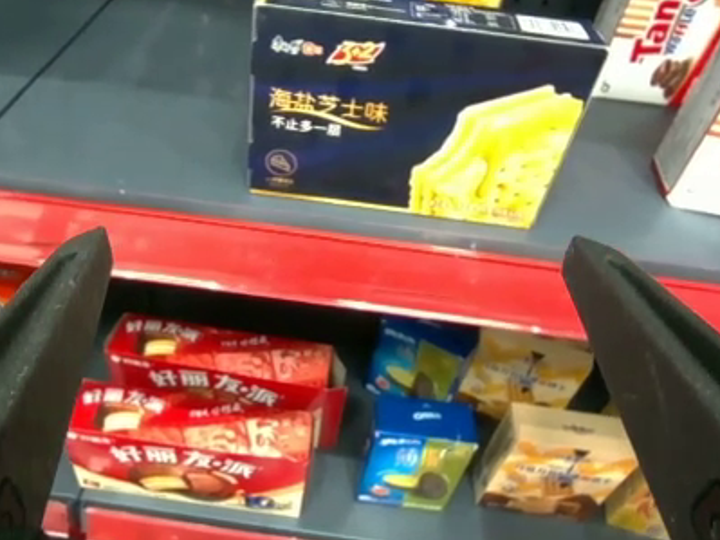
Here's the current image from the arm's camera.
* **camera range to point (646, 539) (centimeters):** 58
* **depth reading for point (203, 83) (centimeters):** 37
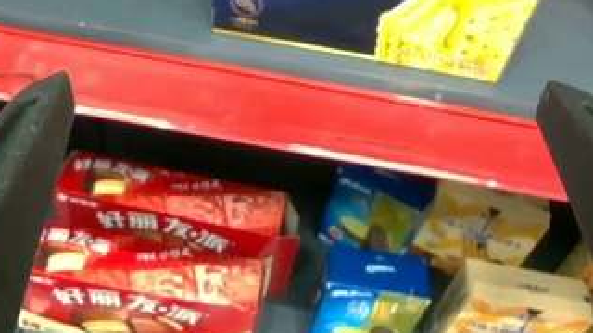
* **camera range to point (67, 254) (centimeters):** 49
* **depth reading for point (580, 30) (centimeters):** 34
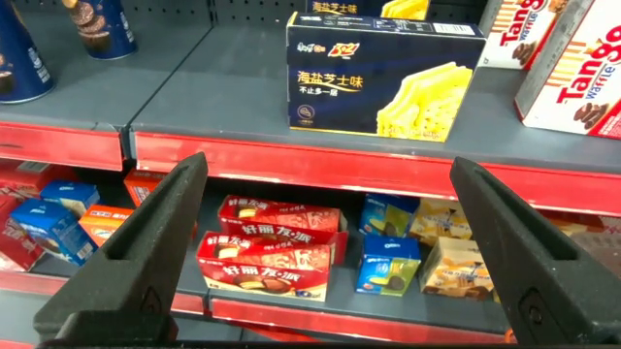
* **camera range to point (324, 171) (centimeters):** 28
* **depth reading for point (197, 91) (centimeters):** 34
